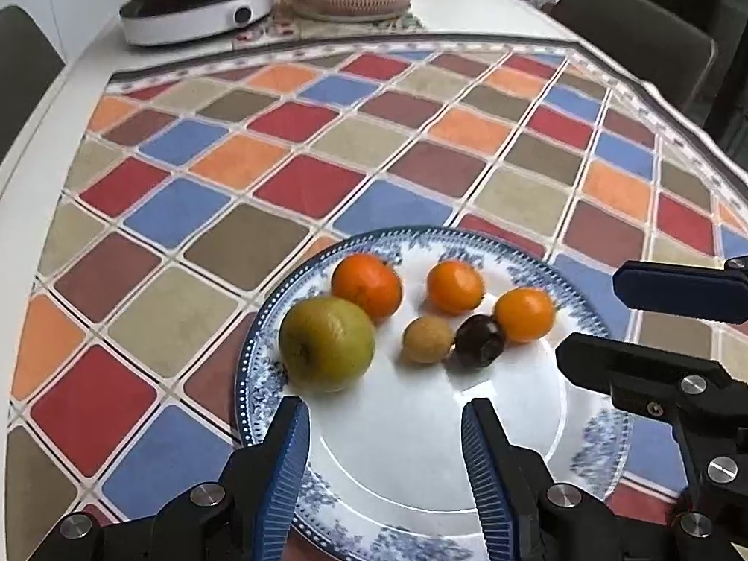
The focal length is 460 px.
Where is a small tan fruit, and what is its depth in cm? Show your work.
Position in the image: (428, 339)
Edges: (401, 338), (452, 343)
Size in the image = √((452 − 401)² + (343 − 338)²) = 51 px
Real size ≈ 2.8 cm
Depth = focal length × real size / size in the image = 460 × 2.8 / 51 = 25.3 cm
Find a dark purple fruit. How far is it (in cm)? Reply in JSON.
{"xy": [478, 339], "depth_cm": 23.8}
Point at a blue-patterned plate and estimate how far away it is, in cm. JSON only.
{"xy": [390, 540], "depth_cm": 18.4}
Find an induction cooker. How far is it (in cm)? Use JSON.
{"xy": [200, 11], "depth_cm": 49.7}
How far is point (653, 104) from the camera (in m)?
0.52
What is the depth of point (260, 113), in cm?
41.7
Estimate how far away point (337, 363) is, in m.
0.21
